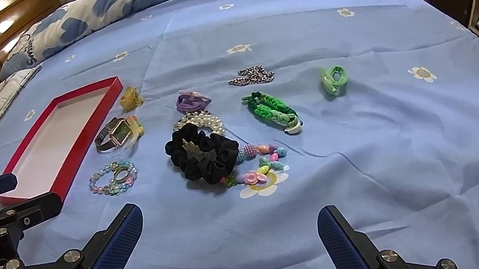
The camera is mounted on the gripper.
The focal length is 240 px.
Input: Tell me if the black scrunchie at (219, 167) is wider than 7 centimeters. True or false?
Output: False.
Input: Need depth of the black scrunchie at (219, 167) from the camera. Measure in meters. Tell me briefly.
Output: The estimated depth of the black scrunchie at (219, 167) from the camera is 0.219 meters.
